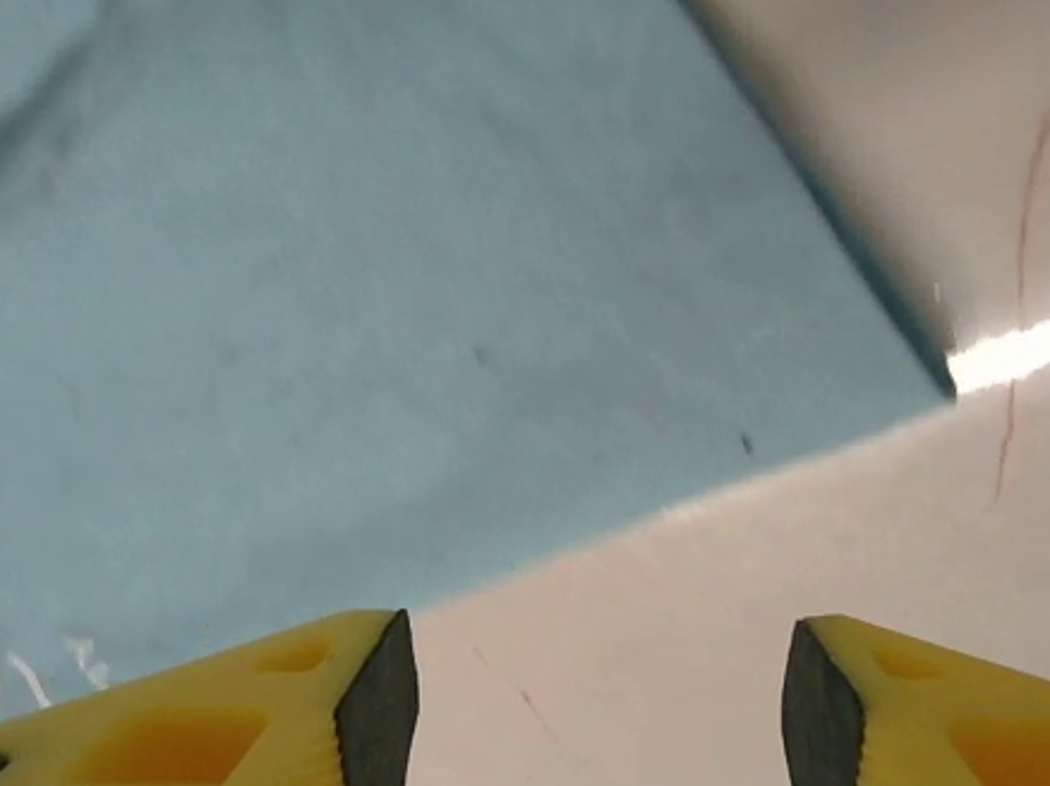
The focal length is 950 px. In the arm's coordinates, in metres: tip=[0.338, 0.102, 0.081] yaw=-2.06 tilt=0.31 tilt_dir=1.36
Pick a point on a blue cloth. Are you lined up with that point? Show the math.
Blue cloth: pixel (370, 260)
Where the gripper would land: (726, 319)
Error right in the picture ≈ -0.063 m
Error up in the picture ≈ 0.001 m
Picture right, in the arm's axes = (cos(yaw), sin(yaw)) = (cos(-2.06), sin(-2.06)) = (-0.470, -0.883)
Picture up, in the arm's axes = (-sin(yaw), cos(yaw)) = (0.883, -0.470)
Move = error right × picture right + error up × picture up = -0.063 × (-0.470, -0.883) + 0.001 × (0.883, -0.470) = (0.030, 0.055) m
Target = tip + move = (0.338, 0.102) + (0.030, 0.055) = (0.368, 0.157) m
Distance to move = √(0.030² + 0.055²) = 0.063 m
Lined up (within 0.02 m)? 0.063 ≥ 0.02, so no
